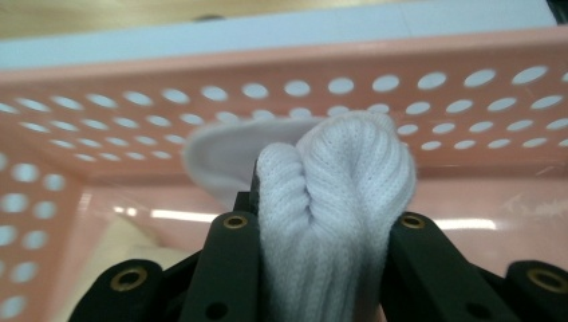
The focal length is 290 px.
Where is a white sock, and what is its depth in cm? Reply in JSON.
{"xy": [335, 195], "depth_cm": 7.5}
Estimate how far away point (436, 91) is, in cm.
10.3
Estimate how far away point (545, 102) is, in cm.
10.6
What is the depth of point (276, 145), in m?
0.090
